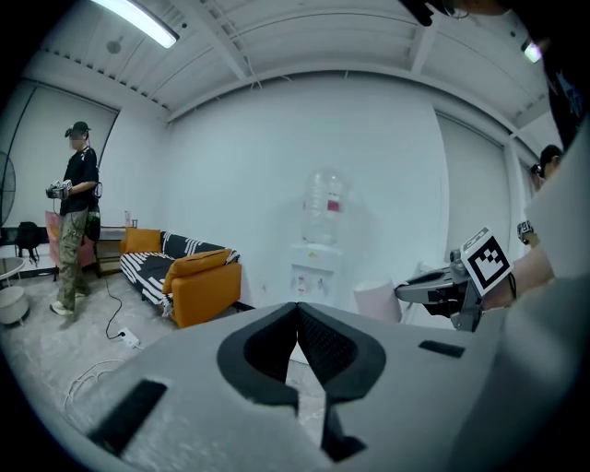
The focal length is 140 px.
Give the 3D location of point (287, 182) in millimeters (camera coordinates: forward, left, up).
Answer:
(1163, 70, 461)

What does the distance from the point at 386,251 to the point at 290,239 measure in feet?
2.57

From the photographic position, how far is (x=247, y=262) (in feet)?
4.20

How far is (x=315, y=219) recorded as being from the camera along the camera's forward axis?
2.613 ft

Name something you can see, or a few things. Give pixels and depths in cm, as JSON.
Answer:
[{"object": "cup", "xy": [377, 300], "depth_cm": 21.4}]

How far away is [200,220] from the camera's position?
1.45 metres

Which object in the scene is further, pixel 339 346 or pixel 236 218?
pixel 236 218

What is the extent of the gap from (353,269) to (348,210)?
471 mm

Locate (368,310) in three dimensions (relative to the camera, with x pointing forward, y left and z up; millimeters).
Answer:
(223, -136, -140)

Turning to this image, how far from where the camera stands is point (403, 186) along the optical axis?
36.36 inches

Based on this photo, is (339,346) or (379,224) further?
(379,224)

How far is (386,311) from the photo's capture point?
0.21 m

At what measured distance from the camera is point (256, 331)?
6.6 centimetres

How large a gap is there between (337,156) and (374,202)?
488 mm

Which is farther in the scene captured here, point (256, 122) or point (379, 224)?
point (256, 122)

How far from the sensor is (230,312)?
1263 mm

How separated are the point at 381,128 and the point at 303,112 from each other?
2.451 feet

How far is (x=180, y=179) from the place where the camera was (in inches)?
61.60
